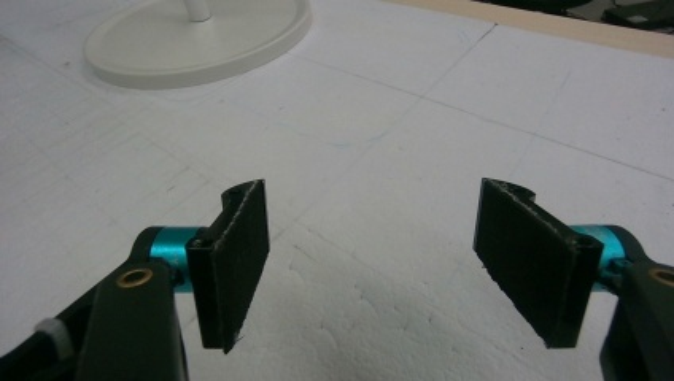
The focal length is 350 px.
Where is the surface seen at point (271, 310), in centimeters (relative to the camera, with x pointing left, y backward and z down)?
(2.6, -13.8, 4.8)

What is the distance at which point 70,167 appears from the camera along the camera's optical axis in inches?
8.27

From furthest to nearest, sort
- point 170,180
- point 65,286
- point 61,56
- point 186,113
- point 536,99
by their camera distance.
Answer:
point 61,56 → point 186,113 → point 536,99 → point 170,180 → point 65,286

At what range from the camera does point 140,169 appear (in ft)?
0.668

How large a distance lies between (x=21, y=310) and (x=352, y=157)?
167mm

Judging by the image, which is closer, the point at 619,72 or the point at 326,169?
the point at 326,169

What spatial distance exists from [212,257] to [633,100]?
0.256 metres

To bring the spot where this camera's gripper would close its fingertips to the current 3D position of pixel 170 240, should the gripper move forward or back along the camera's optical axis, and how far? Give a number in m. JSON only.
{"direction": "back", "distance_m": 0.036}

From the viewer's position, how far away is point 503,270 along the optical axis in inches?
3.53

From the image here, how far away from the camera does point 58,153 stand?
221mm

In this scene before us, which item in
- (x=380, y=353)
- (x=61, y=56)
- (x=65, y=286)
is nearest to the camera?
(x=380, y=353)

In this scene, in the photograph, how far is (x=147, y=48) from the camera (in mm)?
293

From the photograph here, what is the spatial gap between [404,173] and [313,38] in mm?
179

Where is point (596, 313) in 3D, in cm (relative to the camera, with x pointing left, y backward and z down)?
(-8.1, -10.7, 3.9)

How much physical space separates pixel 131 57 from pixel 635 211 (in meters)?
0.351

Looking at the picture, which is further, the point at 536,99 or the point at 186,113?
the point at 186,113

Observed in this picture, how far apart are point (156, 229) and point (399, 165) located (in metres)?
0.133

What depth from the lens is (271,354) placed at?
0.127 metres

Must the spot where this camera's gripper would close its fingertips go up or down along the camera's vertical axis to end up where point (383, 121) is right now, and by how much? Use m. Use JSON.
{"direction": "up", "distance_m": 0.049}

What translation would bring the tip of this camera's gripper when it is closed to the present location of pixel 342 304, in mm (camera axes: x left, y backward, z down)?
(6, -25, 39)

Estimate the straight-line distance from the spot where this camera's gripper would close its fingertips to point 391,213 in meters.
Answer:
0.056

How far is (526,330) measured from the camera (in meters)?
0.125

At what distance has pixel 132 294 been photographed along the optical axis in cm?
6.0

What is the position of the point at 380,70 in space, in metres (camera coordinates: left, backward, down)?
(-0.033, -0.255, -0.089)

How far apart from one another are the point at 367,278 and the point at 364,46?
207 millimetres

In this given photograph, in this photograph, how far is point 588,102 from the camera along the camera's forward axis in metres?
0.210
